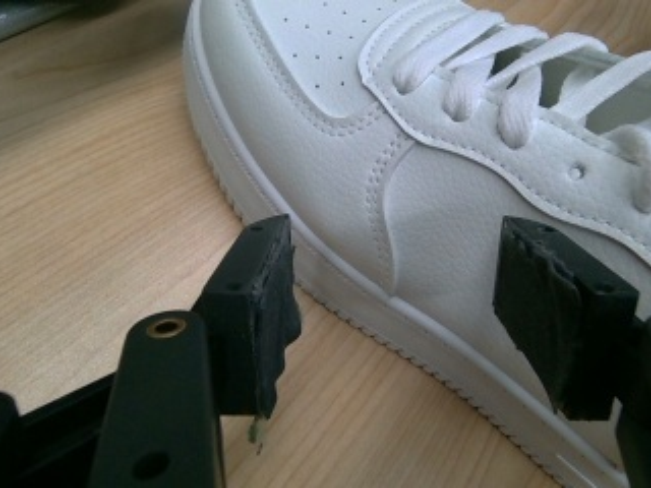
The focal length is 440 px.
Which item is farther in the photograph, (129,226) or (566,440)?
(129,226)

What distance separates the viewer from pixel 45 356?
133mm

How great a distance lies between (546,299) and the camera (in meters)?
0.078

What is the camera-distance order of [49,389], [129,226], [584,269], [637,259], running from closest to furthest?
[584,269] < [637,259] < [49,389] < [129,226]

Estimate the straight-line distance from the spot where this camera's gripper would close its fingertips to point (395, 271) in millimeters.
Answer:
18

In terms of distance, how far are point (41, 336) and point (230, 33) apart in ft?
0.355

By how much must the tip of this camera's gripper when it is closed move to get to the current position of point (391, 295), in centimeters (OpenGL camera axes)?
(0.3, -1.4, -2.2)

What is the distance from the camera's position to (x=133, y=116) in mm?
171

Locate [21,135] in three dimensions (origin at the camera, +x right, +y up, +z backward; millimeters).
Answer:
(-105, 38, -158)

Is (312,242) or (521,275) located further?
(312,242)

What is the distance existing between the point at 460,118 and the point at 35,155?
141 mm

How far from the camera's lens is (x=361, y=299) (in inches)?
5.57

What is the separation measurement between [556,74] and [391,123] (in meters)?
0.046

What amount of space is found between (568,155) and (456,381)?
0.083m

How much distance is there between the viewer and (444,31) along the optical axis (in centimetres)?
11.1

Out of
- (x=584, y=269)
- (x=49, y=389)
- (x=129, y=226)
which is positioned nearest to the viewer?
(x=584, y=269)

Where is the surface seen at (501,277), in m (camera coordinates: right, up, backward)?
(0.038, -0.007, -0.094)

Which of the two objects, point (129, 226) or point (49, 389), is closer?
point (49, 389)

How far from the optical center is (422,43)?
0.118 metres

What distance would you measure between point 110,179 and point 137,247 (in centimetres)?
2.7

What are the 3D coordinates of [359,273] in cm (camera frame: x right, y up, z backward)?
(1.0, -0.9, -13.5)

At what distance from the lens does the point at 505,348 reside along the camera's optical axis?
4.16 inches

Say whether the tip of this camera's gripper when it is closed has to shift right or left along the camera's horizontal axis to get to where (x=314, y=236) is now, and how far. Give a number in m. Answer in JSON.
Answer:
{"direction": "left", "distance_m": 0.020}

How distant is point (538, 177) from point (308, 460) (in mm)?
106

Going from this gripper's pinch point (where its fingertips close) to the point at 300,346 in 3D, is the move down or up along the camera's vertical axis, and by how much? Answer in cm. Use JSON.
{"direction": "down", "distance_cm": 3.3}

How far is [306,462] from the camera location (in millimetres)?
137

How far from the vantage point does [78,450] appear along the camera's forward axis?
0.212ft
